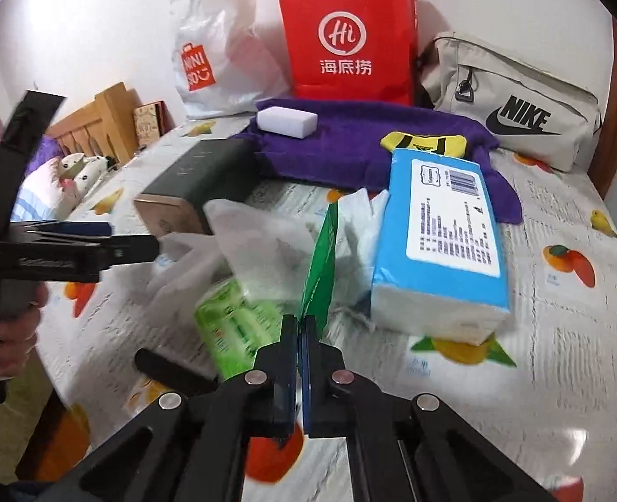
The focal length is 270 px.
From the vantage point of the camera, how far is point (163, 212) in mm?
223

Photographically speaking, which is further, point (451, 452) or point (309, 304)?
point (309, 304)

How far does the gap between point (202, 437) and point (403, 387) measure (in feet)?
0.461

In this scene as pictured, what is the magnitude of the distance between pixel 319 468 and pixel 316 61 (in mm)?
559

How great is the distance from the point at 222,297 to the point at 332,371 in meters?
0.113

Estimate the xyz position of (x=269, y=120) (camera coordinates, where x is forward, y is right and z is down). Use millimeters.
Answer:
(378, -58, -198)

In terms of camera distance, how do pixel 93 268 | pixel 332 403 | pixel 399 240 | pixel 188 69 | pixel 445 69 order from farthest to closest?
1. pixel 188 69
2. pixel 445 69
3. pixel 399 240
4. pixel 93 268
5. pixel 332 403

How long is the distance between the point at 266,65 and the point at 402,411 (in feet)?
1.849

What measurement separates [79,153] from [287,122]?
51.75 inches

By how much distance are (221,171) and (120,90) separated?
0.897 metres

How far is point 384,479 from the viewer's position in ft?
0.132

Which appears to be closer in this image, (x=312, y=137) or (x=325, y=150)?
(x=325, y=150)

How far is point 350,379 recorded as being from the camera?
77 millimetres

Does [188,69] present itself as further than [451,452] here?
Yes

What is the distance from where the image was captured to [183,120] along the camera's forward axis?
2.546 feet

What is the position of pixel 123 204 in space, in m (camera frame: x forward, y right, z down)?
(0.334, -0.274, -0.070)

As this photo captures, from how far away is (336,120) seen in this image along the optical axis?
1.381 feet

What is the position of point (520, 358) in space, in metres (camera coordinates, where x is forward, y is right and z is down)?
(0.148, 0.162, 0.080)

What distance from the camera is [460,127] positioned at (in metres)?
0.332

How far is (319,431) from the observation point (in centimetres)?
6.6

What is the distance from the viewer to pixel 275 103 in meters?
0.430

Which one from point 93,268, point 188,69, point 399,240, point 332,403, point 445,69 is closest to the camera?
point 332,403

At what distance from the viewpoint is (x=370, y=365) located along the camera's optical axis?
0.165 meters
